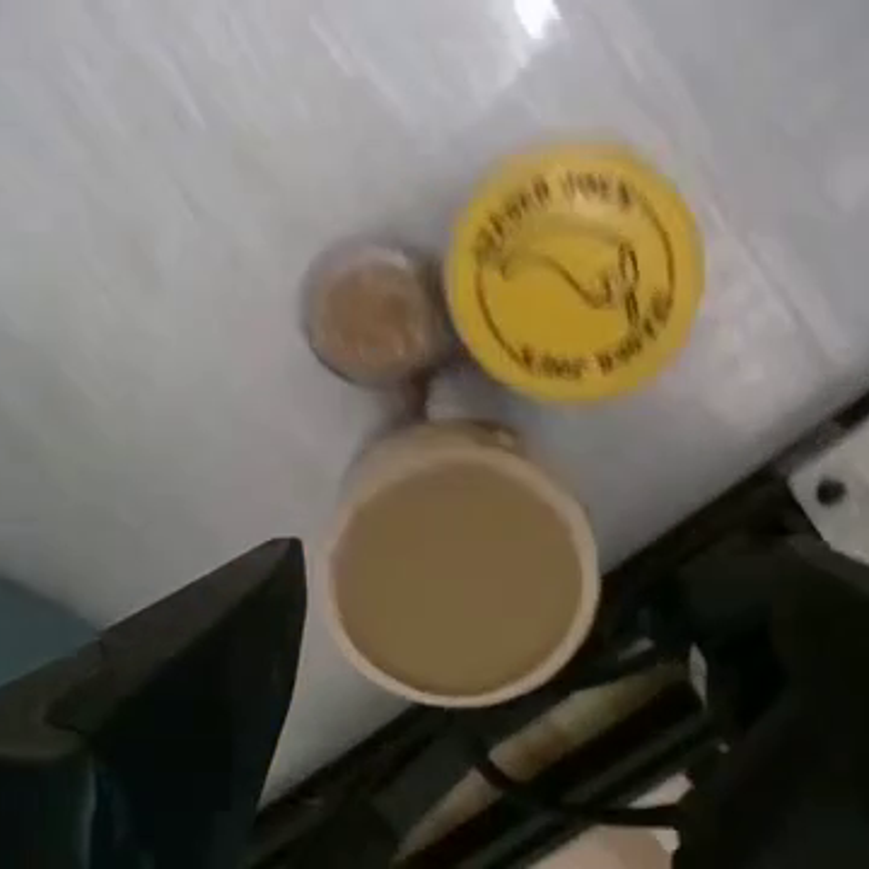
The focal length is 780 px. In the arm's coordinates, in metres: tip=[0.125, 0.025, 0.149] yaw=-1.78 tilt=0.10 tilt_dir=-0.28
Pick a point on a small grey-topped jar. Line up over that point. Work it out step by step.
Small grey-topped jar: pixel (375, 310)
Spot straight below the gripper: (525, 463)
Error right in the picture ≈ -0.035 m
Error up in the picture ≈ 0.026 m
Picture right, in the arm's axes = (cos(yaw), sin(yaw)) = (cos(-1.78), sin(-1.78)) = (-0.208, -0.978)
Picture up, in the arm's axes = (-sin(yaw), cos(yaw)) = (0.978, -0.208)
Move = error right × picture right + error up × picture up = -0.035 × (-0.208, -0.978) + 0.026 × (0.978, -0.208) = (0.033, 0.029) m
Target = tip + move = (0.125, 0.025) + (0.033, 0.029) = (0.158, 0.054) m
Distance to move = √(0.033² + 0.029²) = 0.044 m
Lined up already (within 0.02 m)? 0.044 ≥ 0.02, so no
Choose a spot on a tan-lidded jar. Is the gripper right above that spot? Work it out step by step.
Tan-lidded jar: pixel (459, 566)
Spot straight below the gripper: (525, 463)
Error right in the picture ≈ -0.013 m
Error up in the picture ≈ -0.023 m
Picture right, in the arm's axes = (cos(yaw), sin(yaw)) = (cos(-1.78), sin(-1.78)) = (-0.208, -0.978)
Picture up, in the arm's axes = (-sin(yaw), cos(yaw)) = (0.978, -0.208)
Move = error right × picture right + error up × picture up = -0.013 × (-0.208, -0.978) + (-0.023) × (0.978, -0.208) = (-0.020, 0.017) m
Target = tip + move = (0.125, 0.025) + (-0.020, 0.017) = (0.105, 0.042) m
Distance to move = √((-0.020)² + 0.017²) = 0.026 m
Lined up (within 0.02 m)? 0.026 ≥ 0.02, so no
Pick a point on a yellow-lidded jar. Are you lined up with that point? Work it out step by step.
Yellow-lidded jar: pixel (573, 269)
Spot straight below the gripper: (525, 463)
Error right in the picture ≈ 0.008 m
Error up in the picture ≈ 0.039 m
Picture right, in the arm's axes = (cos(yaw), sin(yaw)) = (cos(-1.78), sin(-1.78)) = (-0.208, -0.978)
Picture up, in the arm's axes = (-sin(yaw), cos(yaw)) = (0.978, -0.208)
Move = error right × picture right + error up × picture up = 0.008 × (-0.208, -0.978) + 0.039 × (0.978, -0.208) = (0.036, -0.016) m
Target = tip + move = (0.125, 0.025) + (0.036, -0.016) = (0.161, 0.009) m
Distance to move = √(0.036² + (-0.016)²) = 0.039 m
Lined up (within 0.02 m)? 0.039 ≥ 0.02, so no
